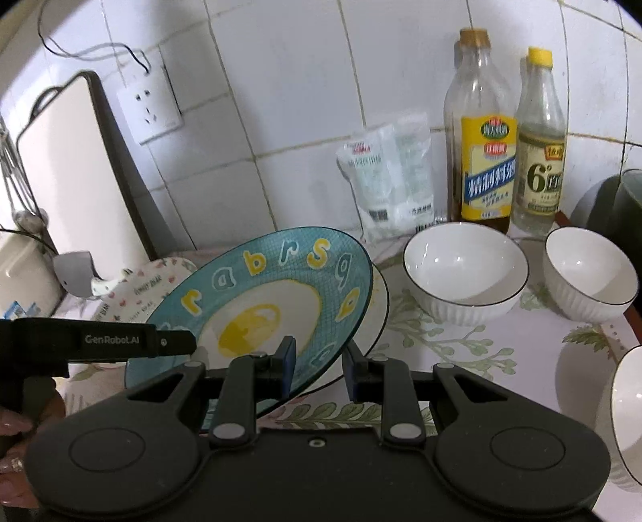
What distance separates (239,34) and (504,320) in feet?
1.34

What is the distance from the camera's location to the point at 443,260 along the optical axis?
0.958 feet

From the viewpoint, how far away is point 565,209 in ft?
1.08

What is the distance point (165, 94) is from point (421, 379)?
39.1 cm

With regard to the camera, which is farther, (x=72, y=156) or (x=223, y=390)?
(x=72, y=156)

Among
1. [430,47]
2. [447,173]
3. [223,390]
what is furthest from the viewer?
[447,173]

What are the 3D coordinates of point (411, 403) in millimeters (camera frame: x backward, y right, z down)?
(-66, 23, 32)

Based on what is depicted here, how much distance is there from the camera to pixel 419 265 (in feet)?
0.95

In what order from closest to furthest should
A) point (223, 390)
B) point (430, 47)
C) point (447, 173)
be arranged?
1. point (223, 390)
2. point (430, 47)
3. point (447, 173)

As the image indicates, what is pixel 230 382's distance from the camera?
77mm

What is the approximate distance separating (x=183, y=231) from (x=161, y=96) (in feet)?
0.66

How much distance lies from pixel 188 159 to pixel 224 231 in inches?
4.50

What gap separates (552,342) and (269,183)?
0.36 metres

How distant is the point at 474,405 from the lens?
6.1cm

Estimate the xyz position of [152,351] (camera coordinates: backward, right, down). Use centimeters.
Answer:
(-15.9, -10.1, 4.8)

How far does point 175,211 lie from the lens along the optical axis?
0.39 metres

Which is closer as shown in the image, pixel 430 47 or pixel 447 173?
pixel 430 47

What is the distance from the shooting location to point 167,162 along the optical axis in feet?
1.14

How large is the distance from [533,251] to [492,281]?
11.2 centimetres

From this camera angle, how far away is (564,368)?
0.625 feet

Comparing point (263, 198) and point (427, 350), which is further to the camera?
point (263, 198)

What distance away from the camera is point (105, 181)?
0.33 meters

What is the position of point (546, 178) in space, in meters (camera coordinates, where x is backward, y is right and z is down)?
(-0.270, 0.272, -0.111)
